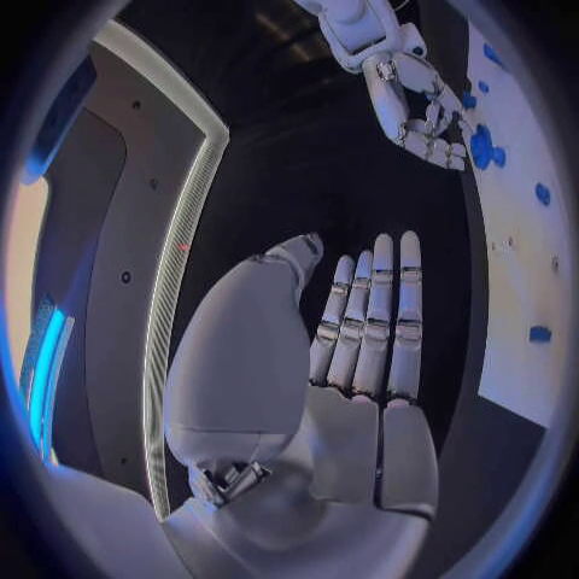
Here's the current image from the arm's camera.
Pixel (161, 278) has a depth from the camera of 87.1 cm.
